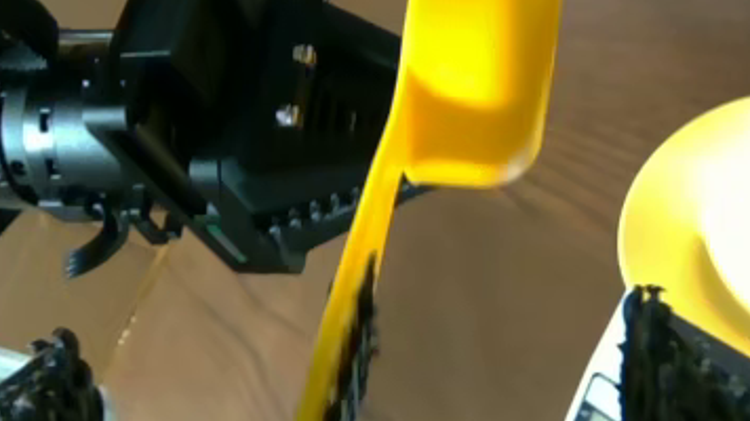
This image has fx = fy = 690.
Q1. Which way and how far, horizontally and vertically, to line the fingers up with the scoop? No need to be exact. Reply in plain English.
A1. Jog 0.03 m to the right and 0.01 m up.

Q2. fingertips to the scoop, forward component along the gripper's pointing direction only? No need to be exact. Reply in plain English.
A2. That'd be 0.06 m.

